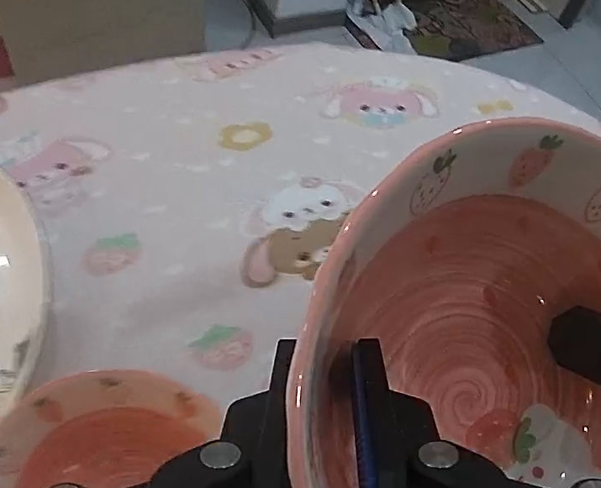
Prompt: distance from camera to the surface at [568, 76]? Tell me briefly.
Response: Roughly 1629 mm from the viewpoint.

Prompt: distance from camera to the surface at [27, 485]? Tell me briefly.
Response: Roughly 171 mm from the viewpoint.

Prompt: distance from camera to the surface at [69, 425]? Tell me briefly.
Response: Roughly 184 mm from the viewpoint.

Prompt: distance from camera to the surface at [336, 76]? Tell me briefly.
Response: Roughly 369 mm from the viewpoint.

